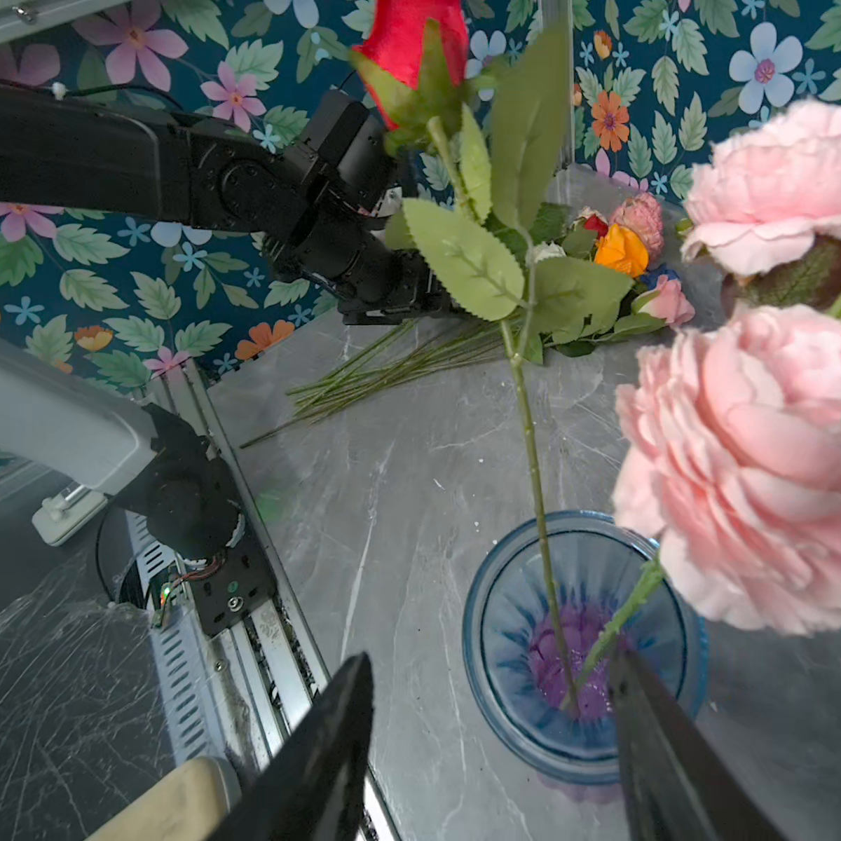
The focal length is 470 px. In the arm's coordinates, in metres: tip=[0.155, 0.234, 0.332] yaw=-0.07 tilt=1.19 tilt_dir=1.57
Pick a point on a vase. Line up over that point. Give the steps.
Vase: at (568, 746)
Going straight down, the gripper lands at: (538, 750)
Gap right in the picture ≈ 0.010 m
Gap up in the picture ≈ 0.003 m
Picture right, in the arm's axes = (cos(yaw), sin(yaw)) = (cos(-0.07), sin(-0.07)) = (0.998, -0.070)
Picture up, in the arm's axes = (-sin(yaw), cos(yaw)) = (0.070, 0.998)
Move = gap right × picture right + gap up × picture up = 0.010 × (0.998, -0.070) + 0.003 × (0.070, 0.998) = (0.010, 0.002) m
New position = tip + move = (0.155, 0.234) + (0.010, 0.002) = (0.165, 0.236) m
Distance to move = √(0.010² + 0.002²) = 0.010 m
Lined up to begin with (within 0.02 m)? 0.010 < 0.02, so yes
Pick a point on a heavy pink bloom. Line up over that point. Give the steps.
Heavy pink bloom: at (778, 418)
Going straight down, the gripper lands at: (538, 750)
Gap right in the picture ≈ 0.066 m
Gap up in the picture ≈ 0.040 m
Picture right, in the arm's axes = (cos(yaw), sin(yaw)) = (cos(-0.07), sin(-0.07)) = (0.998, -0.070)
Picture up, in the arm's axes = (-sin(yaw), cos(yaw)) = (0.070, 0.998)
Move = gap right × picture right + gap up × picture up = 0.066 × (0.998, -0.070) + 0.040 × (0.070, 0.998) = (0.069, 0.035) m
New position = tip + move = (0.155, 0.234) + (0.069, 0.035) = (0.224, 0.269) m
Distance to move = √(0.069² + 0.035²) = 0.077 m
Lined up to begin with (within 0.02 m)? 0.077 ≥ 0.02, so no
